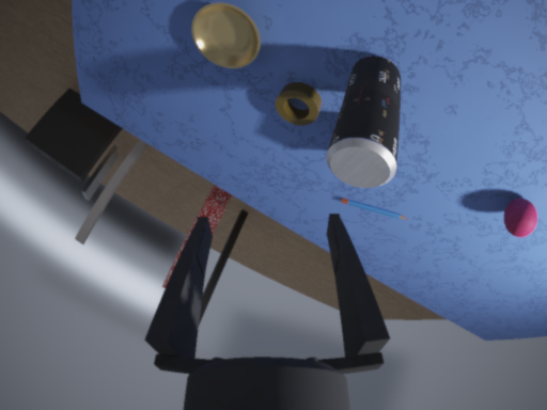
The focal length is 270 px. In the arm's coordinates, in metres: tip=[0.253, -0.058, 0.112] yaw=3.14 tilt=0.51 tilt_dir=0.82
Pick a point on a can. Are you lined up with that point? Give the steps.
Can: pixel (368, 125)
Going straight down, the gripper lands at: (333, 65)
Offset right in the picture ≈ 0.044 m
Offset up in the picture ≈ 0.027 m, after correcting for the viewing angle (in raw pixels, the point is below the landing spot)
Picture right, in the arm's axes = (cos(yaw), sin(yaw)) = (cos(3.14), sin(3.14)) = (-1.000, 0.002)
Picture up, in the arm's axes = (-sin(yaw), cos(yaw)) = (-0.002, -1.000)
Move = offset right × picture right + offset up × picture up = 0.044 × (-1.000, 0.002) + 0.027 × (-0.002, -1.000) = (-0.044, -0.027) m
New position = tip + move = (0.253, -0.058) + (-0.044, -0.027) = (0.209, -0.085) m
Length of the move = √((-0.044)² + (-0.027)²) = 0.052 m
Lined up (within 0.02 m)? 0.052 ≥ 0.02, so no
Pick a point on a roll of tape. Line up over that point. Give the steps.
Roll of tape: pixel (295, 112)
Going straight down, the gripper lands at: (333, 65)
Offset right in the picture ≈ -0.038 m
Offset up in the picture ≈ -0.074 m
Picture right, in the arm's axes = (cos(yaw), sin(yaw)) = (cos(3.14), sin(3.14)) = (-1.000, 0.002)
Picture up, in the arm's axes = (-sin(yaw), cos(yaw)) = (-0.002, -1.000)
Move = offset right × picture right + offset up × picture up = -0.038 × (-1.000, 0.002) + (-0.074) × (-0.002, -1.000) = (0.038, 0.074) m
New position = tip + move = (0.253, -0.058) + (0.038, 0.074) = (0.291, 0.016) m
Length of the move = √(0.038² + 0.074²) = 0.083 m
Lined up before moving (within 0.02 m)? 0.083 ≥ 0.02, so no
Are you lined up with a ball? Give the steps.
Ball: pixel (520, 218)
Going straight down, the gripper lands at: (333, 65)
Offset right in the picture ≈ 0.302 m
Offset up in the picture ≈ -0.093 m
Picture right, in the arm's axes = (cos(yaw), sin(yaw)) = (cos(3.14), sin(3.14)) = (-1.000, 0.002)
Picture up, in the arm's axes = (-sin(yaw), cos(yaw)) = (-0.002, -1.000)
Move = offset right × picture right + offset up × picture up = 0.302 × (-1.000, 0.002) + (-0.093) × (-0.002, -1.000) = (-0.302, 0.094) m
New position = tip + move = (0.253, -0.058) + (-0.302, 0.094) = (-0.049, 0.036) m
Length of the move = √((-0.302)² + 0.094²) = 0.316 m
Lined up (within 0.02 m)? 0.316 ≥ 0.02, so no
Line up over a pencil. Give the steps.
Pencil: pixel (372, 208)
Going straight down, the gripper lands at: (333, 65)
Offset right in the picture ≈ 0.106 m
Offset up in the picture ≈ -0.242 m
Picture right, in the arm's axes = (cos(yaw), sin(yaw)) = (cos(3.14), sin(3.14)) = (-1.000, 0.002)
Picture up, in the arm's axes = (-sin(yaw), cos(yaw)) = (-0.002, -1.000)
Move = offset right × picture right + offset up × picture up = 0.106 × (-1.000, 0.002) + (-0.242) × (-0.002, -1.000) = (-0.106, 0.242) m
New position = tip + move = (0.253, -0.058) + (-0.106, 0.242) = (0.147, 0.184) m
Length of the move = √((-0.106)² + 0.242²) = 0.264 m
Lined up before moving (within 0.02 m)? 0.264 ≥ 0.02, so no
